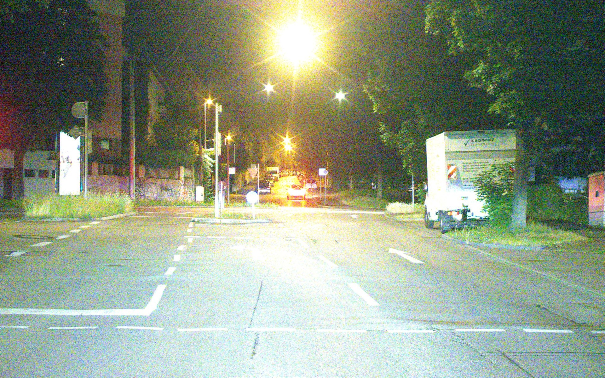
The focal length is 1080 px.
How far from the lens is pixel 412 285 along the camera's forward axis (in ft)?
53.7

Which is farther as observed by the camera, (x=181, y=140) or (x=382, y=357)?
(x=181, y=140)

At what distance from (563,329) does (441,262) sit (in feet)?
32.5

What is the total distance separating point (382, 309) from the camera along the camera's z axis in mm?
13085

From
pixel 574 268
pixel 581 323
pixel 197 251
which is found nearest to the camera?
pixel 581 323

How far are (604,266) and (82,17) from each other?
118 feet

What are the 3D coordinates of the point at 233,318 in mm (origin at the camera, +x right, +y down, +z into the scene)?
(-752, 1487, 12152)

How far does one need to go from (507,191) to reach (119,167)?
42646 mm

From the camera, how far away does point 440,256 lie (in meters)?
23.5

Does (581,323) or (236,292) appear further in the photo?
(236,292)

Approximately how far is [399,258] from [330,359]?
12712mm

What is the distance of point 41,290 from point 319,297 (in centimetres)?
386

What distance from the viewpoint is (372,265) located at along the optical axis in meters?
20.2

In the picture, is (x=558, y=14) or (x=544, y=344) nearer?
(x=544, y=344)

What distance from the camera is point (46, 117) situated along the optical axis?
4865cm

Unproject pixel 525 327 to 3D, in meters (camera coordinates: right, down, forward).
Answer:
(2.41, 1.52, 11.60)

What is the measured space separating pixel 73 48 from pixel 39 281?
3540cm

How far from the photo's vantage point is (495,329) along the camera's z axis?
11425 millimetres

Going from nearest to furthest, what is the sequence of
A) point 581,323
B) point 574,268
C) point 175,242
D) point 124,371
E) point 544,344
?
1. point 124,371
2. point 544,344
3. point 581,323
4. point 574,268
5. point 175,242

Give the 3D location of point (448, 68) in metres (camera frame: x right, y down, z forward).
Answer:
(5.79, -4.54, 42.37)

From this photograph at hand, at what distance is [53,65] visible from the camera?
48.8 m

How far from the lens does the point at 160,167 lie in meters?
70.7

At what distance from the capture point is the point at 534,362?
940 centimetres
